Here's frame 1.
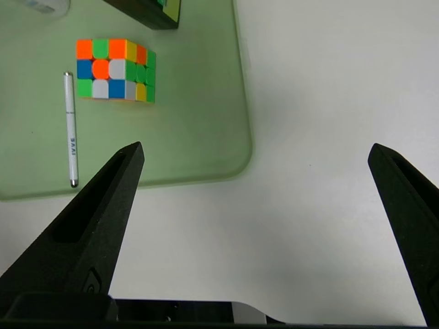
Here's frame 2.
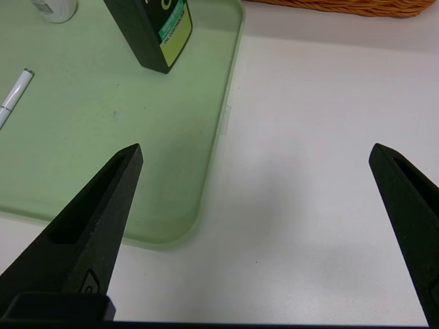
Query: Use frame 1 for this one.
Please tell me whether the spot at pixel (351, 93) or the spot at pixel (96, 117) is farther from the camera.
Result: the spot at pixel (96, 117)
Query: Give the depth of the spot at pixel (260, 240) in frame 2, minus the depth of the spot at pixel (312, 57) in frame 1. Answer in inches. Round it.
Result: -2 in
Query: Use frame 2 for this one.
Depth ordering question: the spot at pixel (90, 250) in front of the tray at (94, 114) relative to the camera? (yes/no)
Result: yes
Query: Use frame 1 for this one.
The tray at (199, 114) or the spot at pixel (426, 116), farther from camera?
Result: the tray at (199, 114)
